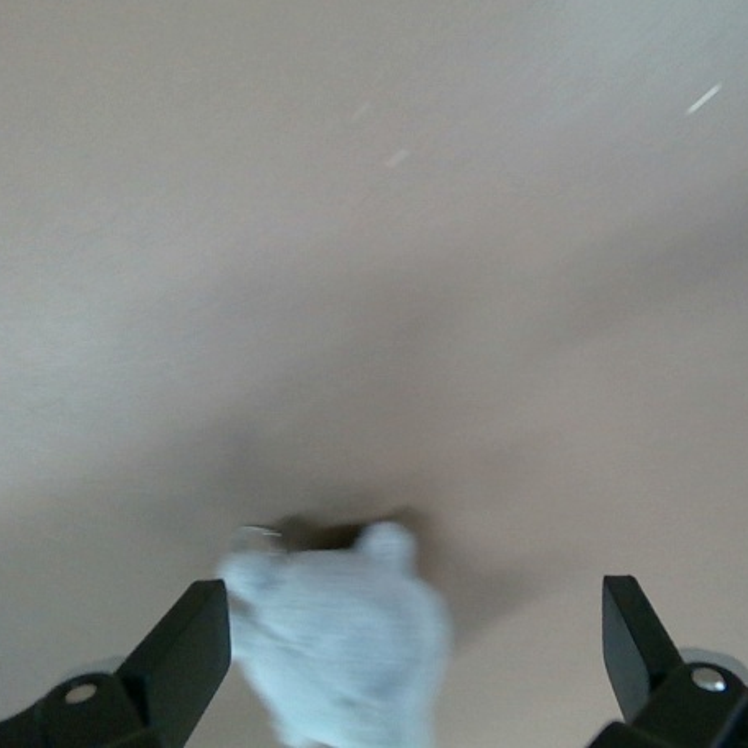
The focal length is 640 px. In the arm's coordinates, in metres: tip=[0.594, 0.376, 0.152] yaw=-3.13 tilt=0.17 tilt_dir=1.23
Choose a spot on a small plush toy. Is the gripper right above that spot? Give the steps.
Small plush toy: pixel (340, 629)
Spot straight below the gripper: (449, 397)
Offset right in the image ≈ -0.046 m
Offset up in the image ≈ -0.088 m
Image right, in the arm's axes = (cos(yaw), sin(yaw)) = (cos(-3.13), sin(-3.13)) = (-1.000, -0.012)
Image up, in the arm's axes = (-sin(yaw), cos(yaw)) = (0.012, -1.000)
Move = offset right × image right + offset up × image up = -0.046 × (-1.000, -0.012) + (-0.088) × (0.012, -1.000) = (0.045, 0.089) m
New position = tip + move = (0.594, 0.376) + (0.045, 0.089) = (0.639, 0.465) m
Length of the move = √(0.045² + 0.089²) = 0.100 m
Lined up (within 0.02 m)? 0.100 ≥ 0.02, so no
